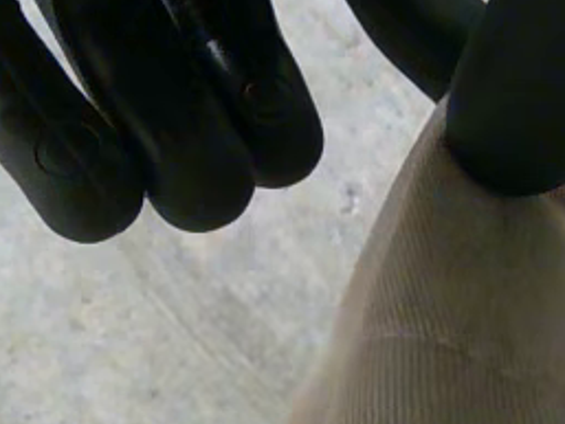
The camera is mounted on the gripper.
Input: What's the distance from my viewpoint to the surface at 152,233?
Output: 715 mm
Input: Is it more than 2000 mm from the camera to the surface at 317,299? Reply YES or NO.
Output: NO
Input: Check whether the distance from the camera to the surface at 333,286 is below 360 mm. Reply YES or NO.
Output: NO
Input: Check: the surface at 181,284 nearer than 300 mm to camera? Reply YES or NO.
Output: NO
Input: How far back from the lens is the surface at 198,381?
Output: 685 mm
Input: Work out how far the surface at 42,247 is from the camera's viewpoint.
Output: 698 mm
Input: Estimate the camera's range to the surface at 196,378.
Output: 686 mm
